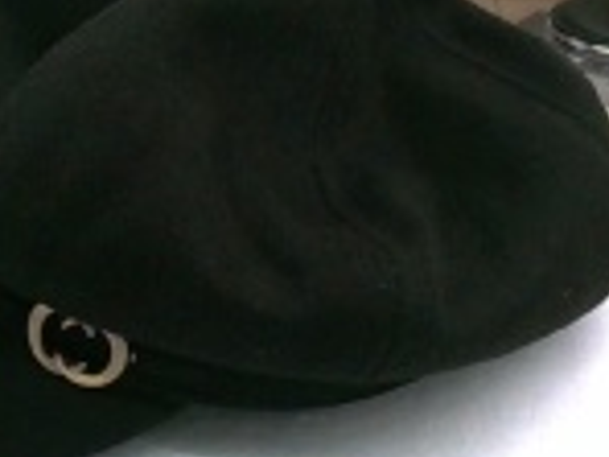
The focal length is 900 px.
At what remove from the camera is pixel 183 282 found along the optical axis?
0.615 ft

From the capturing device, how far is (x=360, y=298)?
199mm

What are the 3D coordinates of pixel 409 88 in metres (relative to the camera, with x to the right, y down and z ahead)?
(0.028, -0.039, 0.255)

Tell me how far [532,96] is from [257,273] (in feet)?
0.36

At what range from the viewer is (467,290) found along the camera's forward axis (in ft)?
0.71

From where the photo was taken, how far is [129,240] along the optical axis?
18.5 centimetres

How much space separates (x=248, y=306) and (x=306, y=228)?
29 mm

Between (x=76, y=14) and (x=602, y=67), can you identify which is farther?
(x=602, y=67)

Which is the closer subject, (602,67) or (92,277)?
(92,277)

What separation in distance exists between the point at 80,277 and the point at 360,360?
0.06 meters

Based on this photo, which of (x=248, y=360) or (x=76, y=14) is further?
(x=76, y=14)

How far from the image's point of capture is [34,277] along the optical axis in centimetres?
18.5

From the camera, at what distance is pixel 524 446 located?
22.7 cm

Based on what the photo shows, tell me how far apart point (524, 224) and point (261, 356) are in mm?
86

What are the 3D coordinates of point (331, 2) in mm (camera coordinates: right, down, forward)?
(6, -61, 241)

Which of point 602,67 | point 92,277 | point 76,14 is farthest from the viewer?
point 602,67

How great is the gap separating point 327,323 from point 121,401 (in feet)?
0.18

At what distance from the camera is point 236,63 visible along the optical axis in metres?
0.21

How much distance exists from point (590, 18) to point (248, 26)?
1124 millimetres

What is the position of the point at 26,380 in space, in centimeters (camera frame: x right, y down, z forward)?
(-6.7, 3.7, 21.0)

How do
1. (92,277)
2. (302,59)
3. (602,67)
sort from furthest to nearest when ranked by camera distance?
(602,67), (302,59), (92,277)

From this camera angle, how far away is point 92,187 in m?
0.18

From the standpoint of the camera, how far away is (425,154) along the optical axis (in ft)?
0.82
